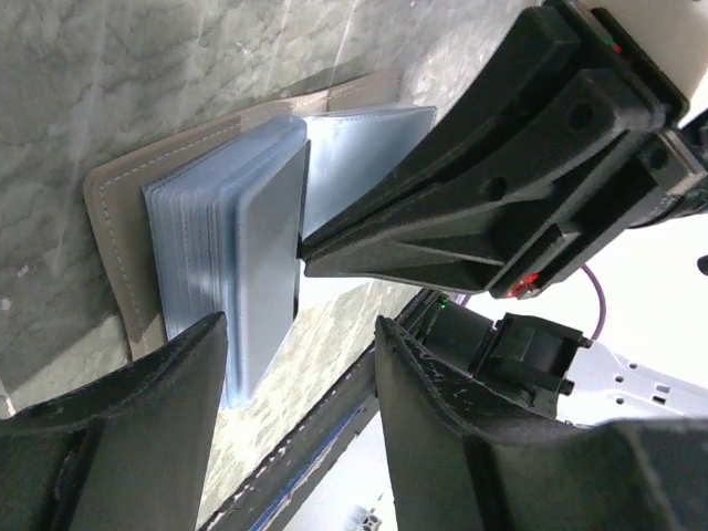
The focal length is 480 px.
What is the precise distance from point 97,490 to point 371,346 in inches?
13.76

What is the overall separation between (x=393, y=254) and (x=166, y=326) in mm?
92

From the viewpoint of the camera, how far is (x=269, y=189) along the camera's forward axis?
0.14 meters

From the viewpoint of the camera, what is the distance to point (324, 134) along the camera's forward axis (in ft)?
0.58

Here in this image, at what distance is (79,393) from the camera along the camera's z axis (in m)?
0.08

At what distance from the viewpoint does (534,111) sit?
16.3 centimetres

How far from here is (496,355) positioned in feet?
1.47

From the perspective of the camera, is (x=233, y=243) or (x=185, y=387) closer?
(x=185, y=387)

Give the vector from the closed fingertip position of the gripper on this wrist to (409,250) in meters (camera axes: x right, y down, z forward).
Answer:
(0.039, -0.024, 0.048)

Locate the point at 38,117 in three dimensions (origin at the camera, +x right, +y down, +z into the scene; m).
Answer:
(-0.070, -0.033, 0.101)

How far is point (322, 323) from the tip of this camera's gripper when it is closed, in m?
0.14

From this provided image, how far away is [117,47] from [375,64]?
0.442 feet

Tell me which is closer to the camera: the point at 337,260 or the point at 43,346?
the point at 43,346

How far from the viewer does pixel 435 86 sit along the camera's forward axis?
0.29 meters

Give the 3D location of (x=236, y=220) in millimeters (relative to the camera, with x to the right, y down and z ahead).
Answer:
(-32, -12, 129)

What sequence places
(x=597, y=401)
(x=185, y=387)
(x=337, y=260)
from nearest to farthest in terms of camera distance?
(x=185, y=387)
(x=337, y=260)
(x=597, y=401)

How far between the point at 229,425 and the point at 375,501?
25.55 inches

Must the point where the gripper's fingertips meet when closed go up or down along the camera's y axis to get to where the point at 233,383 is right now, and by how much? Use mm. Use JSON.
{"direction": "down", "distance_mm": 23}

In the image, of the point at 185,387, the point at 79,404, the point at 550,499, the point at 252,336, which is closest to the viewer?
the point at 550,499

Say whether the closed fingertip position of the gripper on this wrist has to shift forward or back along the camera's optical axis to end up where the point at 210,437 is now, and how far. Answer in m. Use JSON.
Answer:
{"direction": "back", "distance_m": 0.023}

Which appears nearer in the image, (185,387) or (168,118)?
(185,387)

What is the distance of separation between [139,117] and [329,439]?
0.33m

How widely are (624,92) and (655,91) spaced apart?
0.01 m

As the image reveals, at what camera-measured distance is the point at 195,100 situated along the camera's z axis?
0.452 feet

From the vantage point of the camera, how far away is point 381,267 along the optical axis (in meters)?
0.20

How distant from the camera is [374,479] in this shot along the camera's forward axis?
68.4 centimetres

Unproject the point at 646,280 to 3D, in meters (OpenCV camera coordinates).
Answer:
(0.390, 0.020, 0.664)
